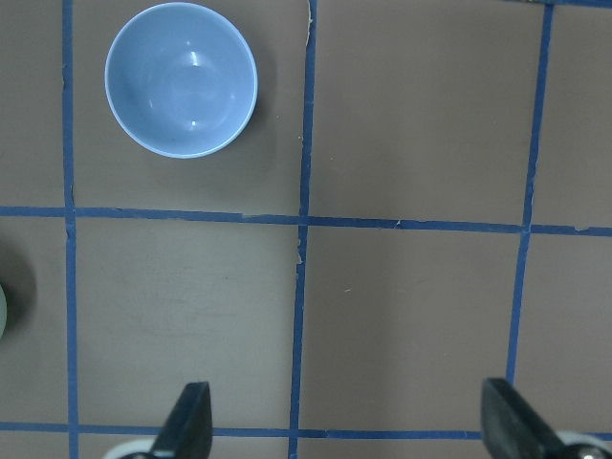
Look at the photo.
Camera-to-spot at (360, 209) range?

around 471 millimeters

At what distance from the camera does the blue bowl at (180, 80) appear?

around 440 millimeters

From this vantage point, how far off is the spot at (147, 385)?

around 484 millimeters

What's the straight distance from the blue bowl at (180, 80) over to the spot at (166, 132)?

around 54 millimeters

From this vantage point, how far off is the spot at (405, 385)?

around 496 millimeters

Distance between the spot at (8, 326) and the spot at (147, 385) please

around 160 millimeters

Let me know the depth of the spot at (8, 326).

around 470 millimeters

